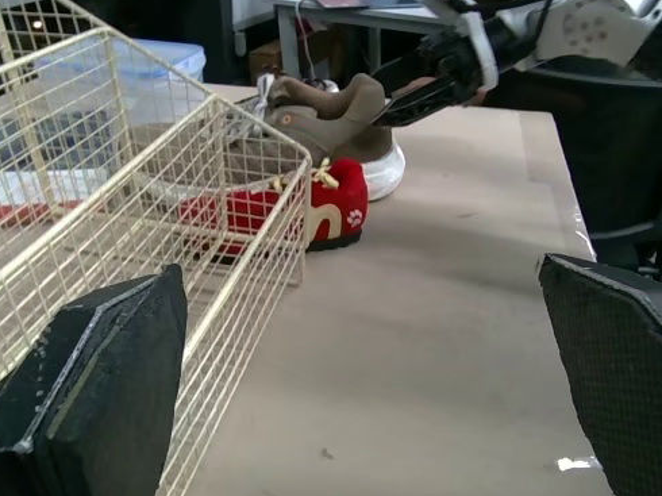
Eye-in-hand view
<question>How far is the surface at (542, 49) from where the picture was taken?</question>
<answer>approximately 0.417 m</answer>
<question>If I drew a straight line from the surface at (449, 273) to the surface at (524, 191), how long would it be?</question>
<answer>approximately 0.178 m</answer>
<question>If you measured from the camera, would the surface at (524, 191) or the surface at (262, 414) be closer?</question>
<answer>the surface at (262, 414)</answer>
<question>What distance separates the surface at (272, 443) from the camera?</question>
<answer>approximately 0.296 m</answer>
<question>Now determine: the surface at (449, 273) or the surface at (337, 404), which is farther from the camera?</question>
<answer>the surface at (449, 273)</answer>
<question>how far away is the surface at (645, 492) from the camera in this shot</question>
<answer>approximately 0.073 m</answer>
